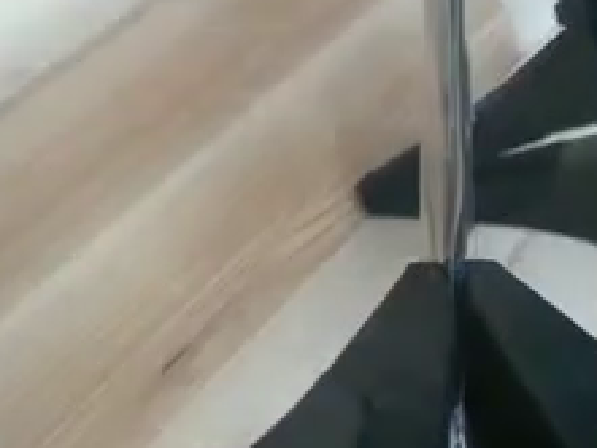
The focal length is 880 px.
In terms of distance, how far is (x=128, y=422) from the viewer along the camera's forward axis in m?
0.202

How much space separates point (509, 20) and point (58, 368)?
163 millimetres

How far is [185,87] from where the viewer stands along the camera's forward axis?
0.669ft

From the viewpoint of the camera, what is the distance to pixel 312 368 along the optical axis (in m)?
0.229

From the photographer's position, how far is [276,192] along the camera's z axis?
220mm

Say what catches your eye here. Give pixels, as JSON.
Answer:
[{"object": "thin flat packet", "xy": [455, 82]}]

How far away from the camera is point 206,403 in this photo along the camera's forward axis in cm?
21.3

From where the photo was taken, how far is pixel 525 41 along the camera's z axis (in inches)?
10.45

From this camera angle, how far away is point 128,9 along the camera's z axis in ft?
0.641

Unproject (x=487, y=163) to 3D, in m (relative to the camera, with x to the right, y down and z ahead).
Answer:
(0.048, -0.015, 0.218)

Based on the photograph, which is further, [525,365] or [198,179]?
[198,179]

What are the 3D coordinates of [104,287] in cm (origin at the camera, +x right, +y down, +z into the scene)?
(-4.2, 1.3, 19.7)

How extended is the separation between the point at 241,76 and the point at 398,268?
70 mm

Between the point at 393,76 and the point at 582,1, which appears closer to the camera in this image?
the point at 582,1

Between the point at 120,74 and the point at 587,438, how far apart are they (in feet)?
0.504

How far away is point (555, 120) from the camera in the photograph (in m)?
0.199

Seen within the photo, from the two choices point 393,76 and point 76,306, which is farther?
point 393,76

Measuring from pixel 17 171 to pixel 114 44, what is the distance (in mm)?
34
